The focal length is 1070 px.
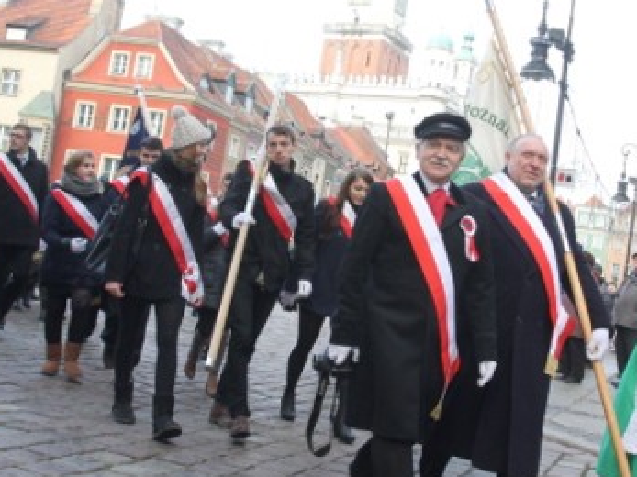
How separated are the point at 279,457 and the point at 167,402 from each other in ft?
2.43

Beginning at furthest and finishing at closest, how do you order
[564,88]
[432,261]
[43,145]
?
[43,145], [564,88], [432,261]

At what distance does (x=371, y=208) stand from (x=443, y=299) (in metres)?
0.53

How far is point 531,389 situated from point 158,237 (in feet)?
8.96

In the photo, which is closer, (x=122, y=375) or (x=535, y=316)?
(x=535, y=316)

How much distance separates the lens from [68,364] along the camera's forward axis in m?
8.26

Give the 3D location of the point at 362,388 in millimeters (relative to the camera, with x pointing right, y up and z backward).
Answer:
(199, -667, -4825)

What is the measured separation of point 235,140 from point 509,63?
57.4 meters

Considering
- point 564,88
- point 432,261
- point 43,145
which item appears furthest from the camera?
point 43,145

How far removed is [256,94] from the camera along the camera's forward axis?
6984 centimetres

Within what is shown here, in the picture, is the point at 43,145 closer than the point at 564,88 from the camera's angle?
No

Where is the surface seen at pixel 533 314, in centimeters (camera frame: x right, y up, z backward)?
(106, -38, -528)

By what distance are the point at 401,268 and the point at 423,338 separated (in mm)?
328

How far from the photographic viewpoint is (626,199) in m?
32.5

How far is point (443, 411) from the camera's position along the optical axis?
17.8 feet

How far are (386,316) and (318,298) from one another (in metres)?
3.22

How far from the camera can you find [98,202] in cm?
950

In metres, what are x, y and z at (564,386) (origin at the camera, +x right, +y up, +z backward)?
(3.23, -1.94, -14.02)

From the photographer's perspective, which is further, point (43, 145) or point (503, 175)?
point (43, 145)

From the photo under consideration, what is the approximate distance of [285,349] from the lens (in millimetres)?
13631

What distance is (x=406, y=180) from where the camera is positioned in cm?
500

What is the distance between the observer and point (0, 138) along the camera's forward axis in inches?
2404

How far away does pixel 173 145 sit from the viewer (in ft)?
22.8
